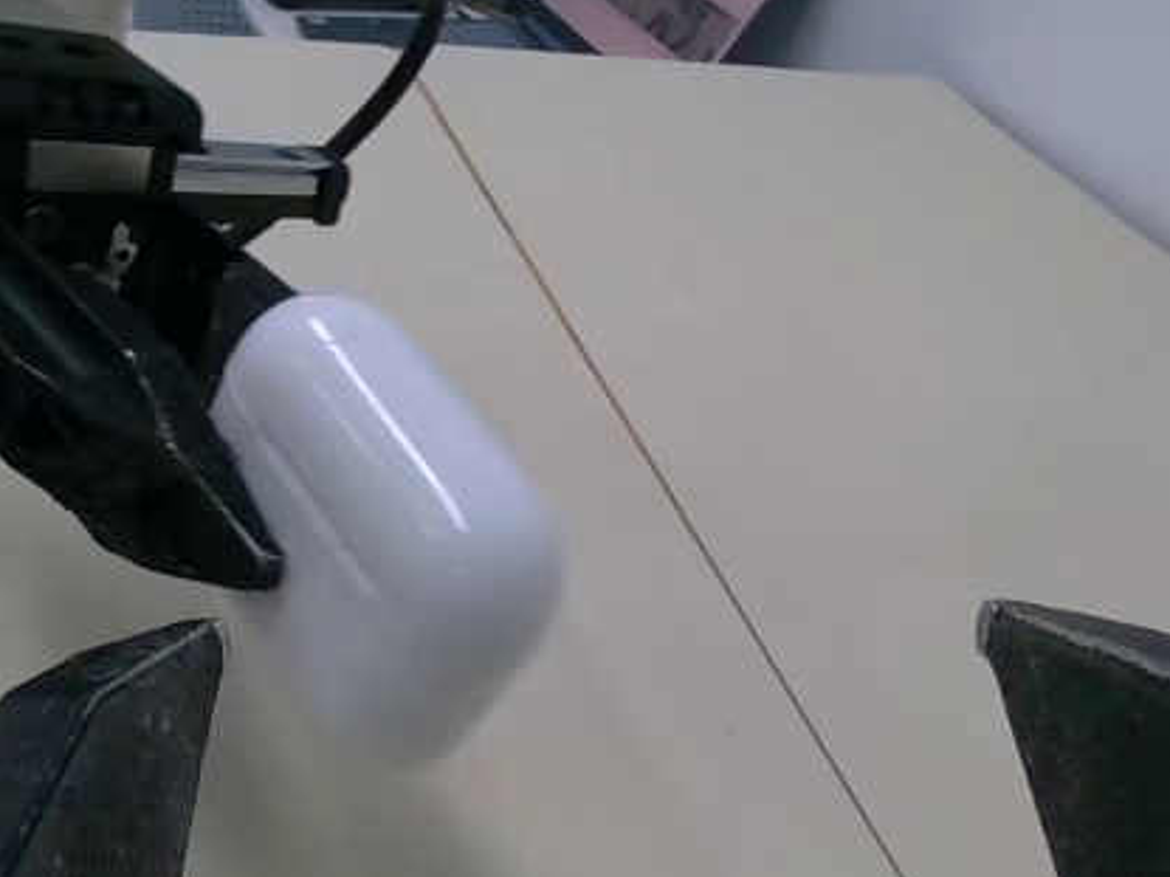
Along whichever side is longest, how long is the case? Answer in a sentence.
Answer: The true length of the case, not its pixel size, is 0.050 m.
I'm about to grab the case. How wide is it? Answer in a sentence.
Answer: To grasp the case, the gripper must open about 0.029 m.
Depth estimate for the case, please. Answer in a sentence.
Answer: The distance from the camera to the case is 0.112 m.
